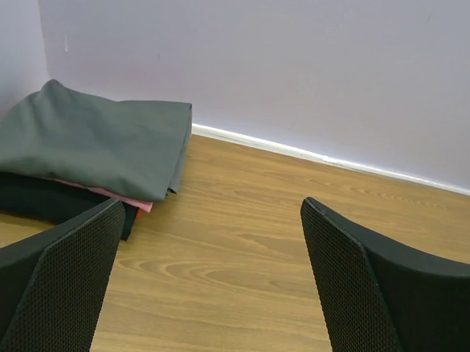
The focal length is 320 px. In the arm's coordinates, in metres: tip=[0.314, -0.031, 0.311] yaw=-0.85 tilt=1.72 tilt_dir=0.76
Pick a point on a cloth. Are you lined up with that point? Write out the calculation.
Cloth: at (40, 198)
Where the gripper would land if lowered straight down: below the picture
Offset right in the picture ~ -0.179 m
Offset up in the picture ~ 0.180 m
Picture right, in the arm's axes = (cos(yaw), sin(yaw)) = (cos(-0.85), sin(-0.85)) = (0.660, -0.751)
Picture up, in the arm's axes = (-sin(yaw), cos(yaw)) = (0.751, 0.660)
Move = offset right * picture right + offset up * picture up = -0.179 * (0.660, -0.751) + 0.180 * (0.751, 0.660) = (0.017, 0.253) m
Goal = tip + move = (0.314, -0.031) + (0.017, 0.253) = (0.331, 0.222) m
Distance to move = sqrt(0.017**2 + 0.253**2) = 0.254 m
Lined up (within 0.02 m)? 0.254 >= 0.02, so no
